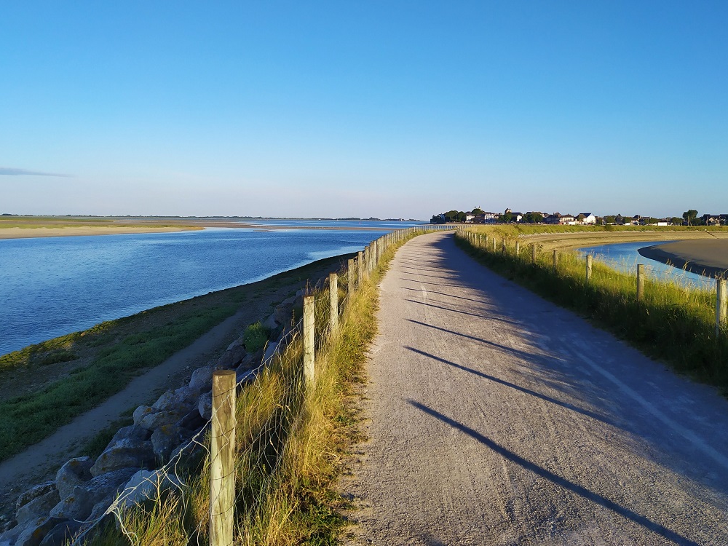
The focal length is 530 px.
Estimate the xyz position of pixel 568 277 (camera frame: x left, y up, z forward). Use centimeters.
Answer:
(-559, -11, 1449)

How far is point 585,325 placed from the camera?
11009mm

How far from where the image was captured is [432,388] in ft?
23.4

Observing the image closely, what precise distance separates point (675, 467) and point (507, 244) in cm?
2542

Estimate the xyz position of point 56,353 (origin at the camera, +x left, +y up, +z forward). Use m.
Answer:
(8.92, -2.34, 15.65)

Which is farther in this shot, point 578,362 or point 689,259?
point 689,259

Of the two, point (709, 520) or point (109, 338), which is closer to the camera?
point (709, 520)

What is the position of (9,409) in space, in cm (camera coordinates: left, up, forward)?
(729, -281, 1111)

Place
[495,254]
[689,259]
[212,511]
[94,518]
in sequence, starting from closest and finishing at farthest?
[212,511] → [94,518] → [495,254] → [689,259]

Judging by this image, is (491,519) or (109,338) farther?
(109,338)

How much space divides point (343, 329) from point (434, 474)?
4.68 meters

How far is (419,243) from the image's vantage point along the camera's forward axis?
4852 centimetres

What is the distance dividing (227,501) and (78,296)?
2846 centimetres

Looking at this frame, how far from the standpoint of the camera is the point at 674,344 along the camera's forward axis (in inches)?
330

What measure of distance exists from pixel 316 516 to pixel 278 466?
614 mm

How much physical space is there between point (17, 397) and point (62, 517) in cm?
812

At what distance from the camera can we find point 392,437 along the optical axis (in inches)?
217

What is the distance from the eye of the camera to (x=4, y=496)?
7.93 metres

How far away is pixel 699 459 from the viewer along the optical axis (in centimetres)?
491

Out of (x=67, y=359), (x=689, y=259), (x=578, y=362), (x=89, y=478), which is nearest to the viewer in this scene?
(x=89, y=478)

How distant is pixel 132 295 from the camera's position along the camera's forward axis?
94.5 feet

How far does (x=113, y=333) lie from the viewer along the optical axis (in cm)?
1791

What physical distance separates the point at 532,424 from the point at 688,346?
3.84 meters
